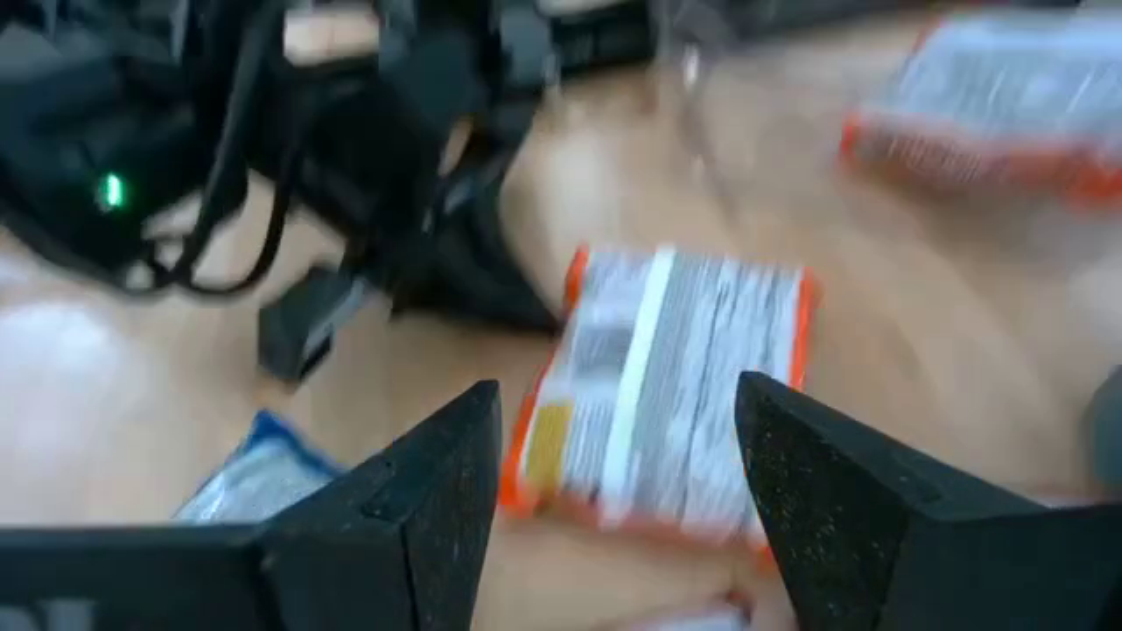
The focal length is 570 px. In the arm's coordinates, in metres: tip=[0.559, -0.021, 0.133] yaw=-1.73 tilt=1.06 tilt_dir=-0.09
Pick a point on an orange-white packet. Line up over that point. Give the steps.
Orange-white packet: pixel (624, 461)
Going straight down, the gripper lands at: (633, 592)
Offset right in the picture ≈ 0.001 m
Offset up in the picture ≈ 0.035 m
Picture right, in the arm's axes = (cos(yaw), sin(yaw)) = (cos(-1.73), sin(-1.73)) = (-0.159, -0.987)
Picture up, in the arm's axes = (-sin(yaw), cos(yaw)) = (0.987, -0.159)
Move = offset right × picture right + offset up × picture up = 0.001 × (-0.159, -0.987) + 0.035 × (0.987, -0.159) = (0.034, -0.007) m
Goal = tip + move = (0.559, -0.021) + (0.034, -0.007) = (0.593, -0.028) m
Distance to move = √(0.034² + (-0.007)²) = 0.035 m
Already lined up (within 0.02 m)? 0.035 ≥ 0.02, so no
